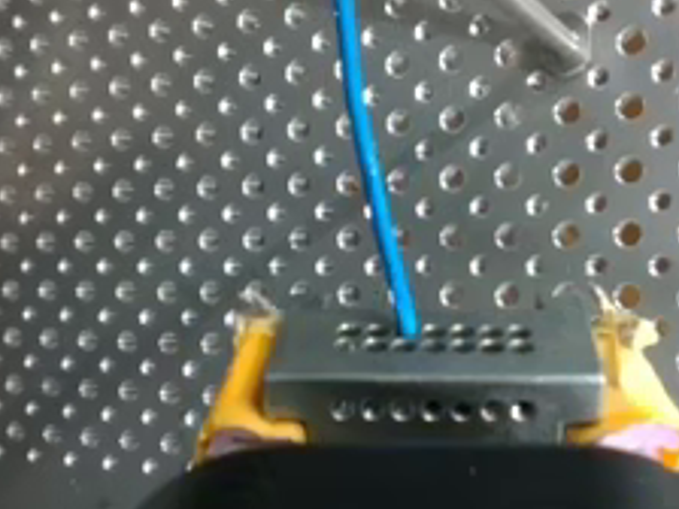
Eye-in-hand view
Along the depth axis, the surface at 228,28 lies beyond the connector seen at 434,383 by 240 millimetres.
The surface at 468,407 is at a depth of 111 millimetres.
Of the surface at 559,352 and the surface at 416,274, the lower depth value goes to the surface at 559,352.
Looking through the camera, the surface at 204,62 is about 355 millimetres away.
